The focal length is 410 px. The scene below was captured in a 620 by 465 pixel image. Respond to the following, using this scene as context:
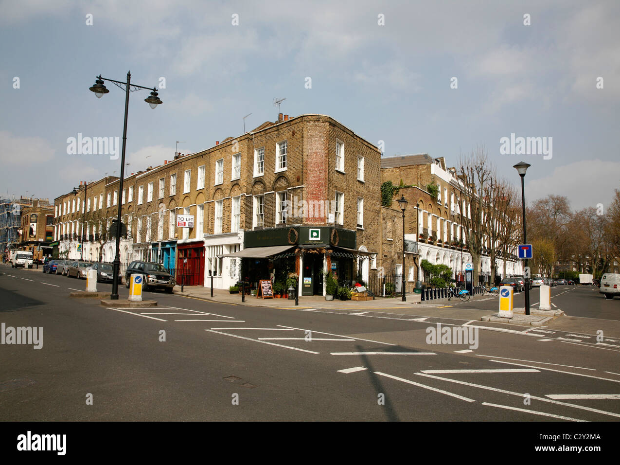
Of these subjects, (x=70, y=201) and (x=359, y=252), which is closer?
(x=359, y=252)

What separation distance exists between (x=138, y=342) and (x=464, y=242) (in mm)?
47245

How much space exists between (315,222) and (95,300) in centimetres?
1238

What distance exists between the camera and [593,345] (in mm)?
11062

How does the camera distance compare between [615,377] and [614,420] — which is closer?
[614,420]

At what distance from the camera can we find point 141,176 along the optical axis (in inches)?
1649

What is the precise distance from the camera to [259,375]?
6.33 metres

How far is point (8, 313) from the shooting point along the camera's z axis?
40.1ft

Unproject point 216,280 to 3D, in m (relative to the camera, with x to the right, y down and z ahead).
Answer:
(-6.86, 3.55, 30.22)

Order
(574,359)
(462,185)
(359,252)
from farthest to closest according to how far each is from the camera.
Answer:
(462,185) → (359,252) → (574,359)

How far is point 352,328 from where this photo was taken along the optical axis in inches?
483

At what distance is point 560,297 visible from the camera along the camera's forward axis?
111 ft

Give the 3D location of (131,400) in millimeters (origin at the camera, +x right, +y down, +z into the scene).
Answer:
(-2197, 2061, 5060)

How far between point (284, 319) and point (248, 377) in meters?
7.68

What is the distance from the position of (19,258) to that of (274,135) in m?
43.5

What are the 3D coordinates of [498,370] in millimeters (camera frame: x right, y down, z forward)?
(3334, 2440, 7299)

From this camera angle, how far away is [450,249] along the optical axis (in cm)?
4508

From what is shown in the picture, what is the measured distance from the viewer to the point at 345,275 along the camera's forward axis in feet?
87.9

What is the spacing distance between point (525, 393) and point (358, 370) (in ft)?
8.13

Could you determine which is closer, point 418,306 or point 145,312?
point 145,312

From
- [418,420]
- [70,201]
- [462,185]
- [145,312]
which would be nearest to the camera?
[418,420]

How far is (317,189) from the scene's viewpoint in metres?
24.6
